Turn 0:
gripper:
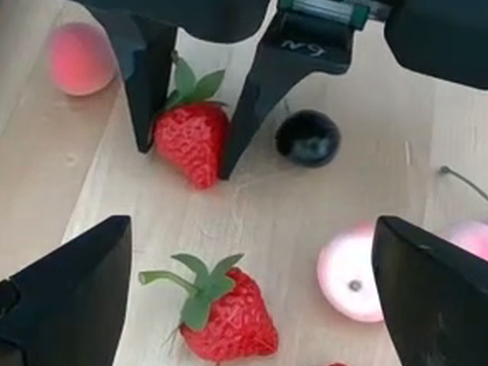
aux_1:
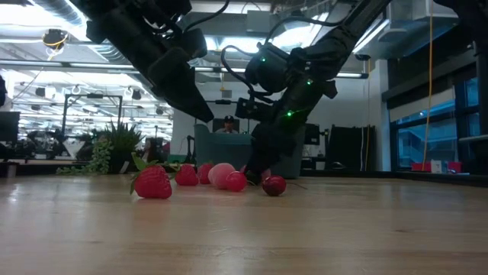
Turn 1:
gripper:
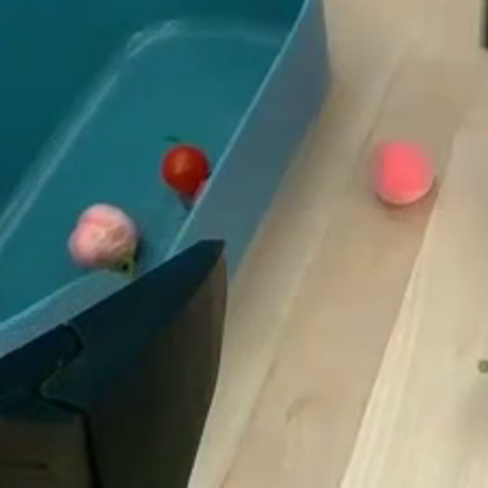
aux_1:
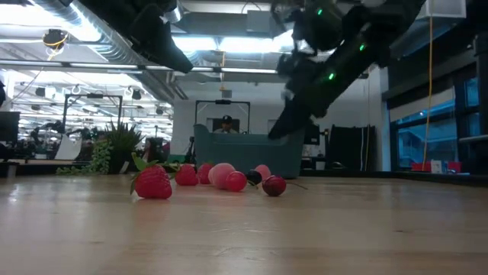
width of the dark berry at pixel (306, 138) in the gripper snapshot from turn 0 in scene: 2.5cm.
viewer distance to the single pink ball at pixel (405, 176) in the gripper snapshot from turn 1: 34.1cm.
